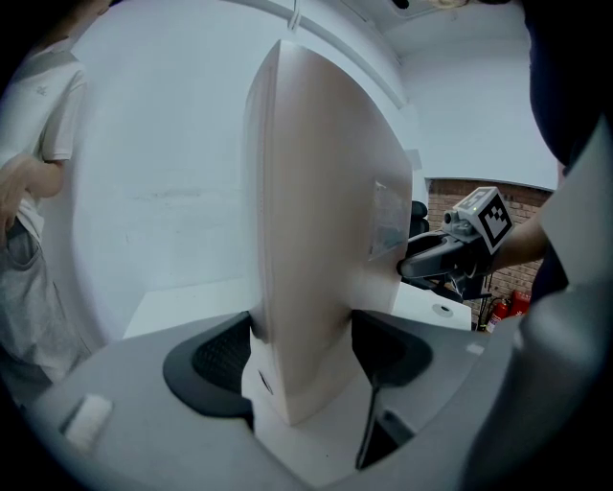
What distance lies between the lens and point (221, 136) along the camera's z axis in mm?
353

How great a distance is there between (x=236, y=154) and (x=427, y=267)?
0.544m

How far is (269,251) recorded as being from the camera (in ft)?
0.181

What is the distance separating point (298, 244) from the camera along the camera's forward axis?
2.41 inches

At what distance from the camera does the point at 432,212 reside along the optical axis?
3.990 ft

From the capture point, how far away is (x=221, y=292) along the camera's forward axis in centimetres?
38.0

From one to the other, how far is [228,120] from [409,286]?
828 millimetres

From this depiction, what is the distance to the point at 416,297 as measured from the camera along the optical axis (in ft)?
1.204

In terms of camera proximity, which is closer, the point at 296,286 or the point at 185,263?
the point at 296,286

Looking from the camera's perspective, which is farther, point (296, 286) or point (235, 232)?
point (235, 232)

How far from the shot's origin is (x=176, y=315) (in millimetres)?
263

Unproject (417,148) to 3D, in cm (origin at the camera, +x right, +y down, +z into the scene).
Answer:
(110.5, -93.9, 105.5)

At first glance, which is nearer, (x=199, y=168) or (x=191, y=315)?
(x=191, y=315)

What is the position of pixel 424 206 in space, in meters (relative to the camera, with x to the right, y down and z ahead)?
(1.088, -0.334, 1.071)

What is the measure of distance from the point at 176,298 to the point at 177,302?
0.072 ft

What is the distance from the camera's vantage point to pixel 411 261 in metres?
0.160

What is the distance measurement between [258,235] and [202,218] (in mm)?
438
